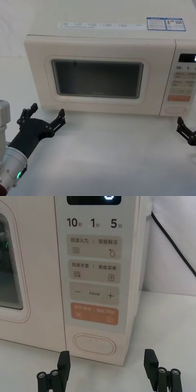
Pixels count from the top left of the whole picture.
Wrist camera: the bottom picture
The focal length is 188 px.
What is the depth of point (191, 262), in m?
0.454
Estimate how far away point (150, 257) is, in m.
0.481
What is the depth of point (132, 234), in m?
0.177
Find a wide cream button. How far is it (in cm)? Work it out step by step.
Location: (94, 344)
Edges: (73, 340), (115, 348)
Apparent span = sqrt((115 - 73)^2 + (348 - 340)^2) = 43 px
Actual span: about 5.8 cm
Distance = focal length * actual span / apparent span = 188 * 5.8 / 43 = 25.4 cm
